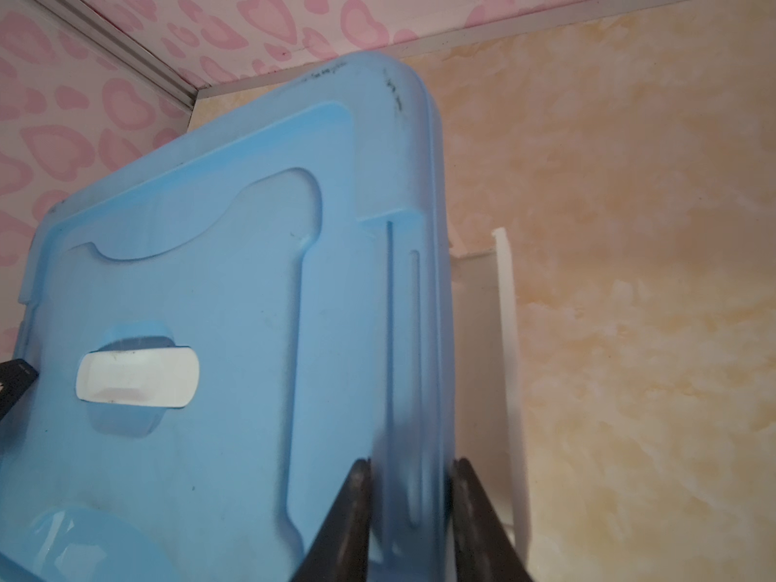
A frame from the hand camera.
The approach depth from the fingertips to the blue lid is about 7.5 cm.
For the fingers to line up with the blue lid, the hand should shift 6.4 cm to the left.
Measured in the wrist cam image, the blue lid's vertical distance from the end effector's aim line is 3.9 cm up.
